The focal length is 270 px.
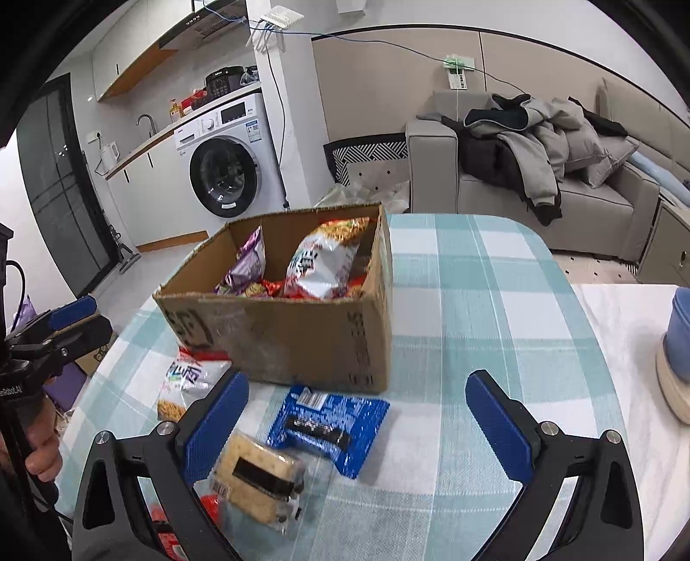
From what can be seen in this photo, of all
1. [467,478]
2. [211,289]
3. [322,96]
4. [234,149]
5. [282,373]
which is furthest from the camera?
[322,96]

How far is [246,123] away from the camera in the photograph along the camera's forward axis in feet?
3.285

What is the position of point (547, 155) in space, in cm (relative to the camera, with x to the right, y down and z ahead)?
(78.1, -59.5, 76.1)

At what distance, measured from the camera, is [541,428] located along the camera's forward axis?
2.43 inches

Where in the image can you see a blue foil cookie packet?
[327, 425]

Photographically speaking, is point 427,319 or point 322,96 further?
point 322,96

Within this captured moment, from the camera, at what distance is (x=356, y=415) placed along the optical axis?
0.182 metres

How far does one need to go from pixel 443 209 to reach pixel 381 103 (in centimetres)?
92.8

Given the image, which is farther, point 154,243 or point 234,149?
point 154,243

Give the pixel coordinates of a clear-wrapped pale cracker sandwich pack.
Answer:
(258, 476)

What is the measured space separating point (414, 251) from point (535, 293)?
6.98 inches

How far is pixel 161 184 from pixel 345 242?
1.953 meters

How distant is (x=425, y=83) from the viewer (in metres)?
1.160

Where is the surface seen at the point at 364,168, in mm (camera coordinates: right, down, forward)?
(44, -882, 1621)

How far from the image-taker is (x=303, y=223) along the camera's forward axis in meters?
0.283

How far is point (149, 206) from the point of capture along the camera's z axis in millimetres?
1504

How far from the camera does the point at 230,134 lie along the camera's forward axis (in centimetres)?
103.6

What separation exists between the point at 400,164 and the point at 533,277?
1531 mm

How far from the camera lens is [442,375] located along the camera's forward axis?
220 mm
